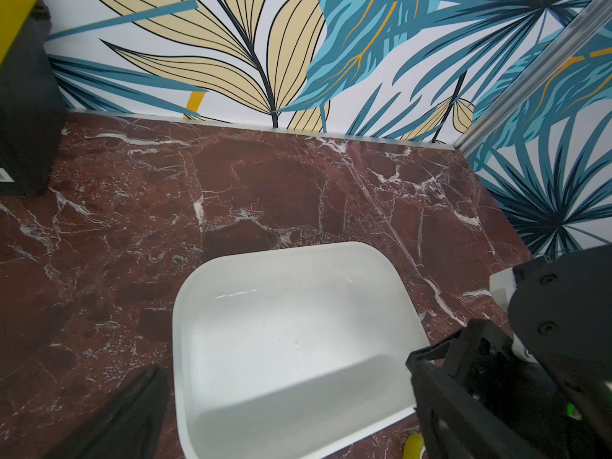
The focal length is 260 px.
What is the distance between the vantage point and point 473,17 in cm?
45.8

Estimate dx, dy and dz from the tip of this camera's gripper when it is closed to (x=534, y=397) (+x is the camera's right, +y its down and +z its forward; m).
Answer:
(0.138, 0.042, 0.063)

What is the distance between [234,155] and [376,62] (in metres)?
0.298

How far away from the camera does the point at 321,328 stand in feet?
1.022

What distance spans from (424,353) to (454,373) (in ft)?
0.229

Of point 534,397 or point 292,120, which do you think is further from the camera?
point 292,120

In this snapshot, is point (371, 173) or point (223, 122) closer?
point (223, 122)

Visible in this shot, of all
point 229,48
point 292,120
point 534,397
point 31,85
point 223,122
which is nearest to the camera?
point 534,397

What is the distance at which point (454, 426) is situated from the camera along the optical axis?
0.077 metres

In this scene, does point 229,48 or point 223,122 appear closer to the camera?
point 229,48

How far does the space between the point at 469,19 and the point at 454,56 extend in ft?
0.191

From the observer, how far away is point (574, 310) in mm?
107

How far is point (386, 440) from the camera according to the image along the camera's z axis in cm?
28.3

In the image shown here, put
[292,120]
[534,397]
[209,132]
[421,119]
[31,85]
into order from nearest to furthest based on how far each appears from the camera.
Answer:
[534,397] < [31,85] < [209,132] < [292,120] < [421,119]

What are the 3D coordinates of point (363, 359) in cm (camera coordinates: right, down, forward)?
(6.7, 14.4, 31.2)

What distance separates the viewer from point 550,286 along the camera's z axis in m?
0.122

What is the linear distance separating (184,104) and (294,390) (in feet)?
1.378

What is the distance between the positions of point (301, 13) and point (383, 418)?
0.466 metres

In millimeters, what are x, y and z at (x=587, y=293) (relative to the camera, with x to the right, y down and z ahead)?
(110, 24, 108)

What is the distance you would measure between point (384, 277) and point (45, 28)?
1.453 feet

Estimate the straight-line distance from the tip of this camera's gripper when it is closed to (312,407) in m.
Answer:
0.208

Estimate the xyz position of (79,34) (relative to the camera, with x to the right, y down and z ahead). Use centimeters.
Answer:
(-28.1, -22.5, 29.9)

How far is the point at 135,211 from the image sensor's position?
0.989 ft

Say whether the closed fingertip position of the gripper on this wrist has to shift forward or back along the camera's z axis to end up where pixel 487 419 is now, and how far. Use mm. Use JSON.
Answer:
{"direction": "back", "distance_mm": 25}

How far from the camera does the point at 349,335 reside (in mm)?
321

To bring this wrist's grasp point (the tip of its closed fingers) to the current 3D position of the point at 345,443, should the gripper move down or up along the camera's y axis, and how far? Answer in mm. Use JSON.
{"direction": "down", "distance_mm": 106}

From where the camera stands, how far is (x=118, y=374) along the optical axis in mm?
223
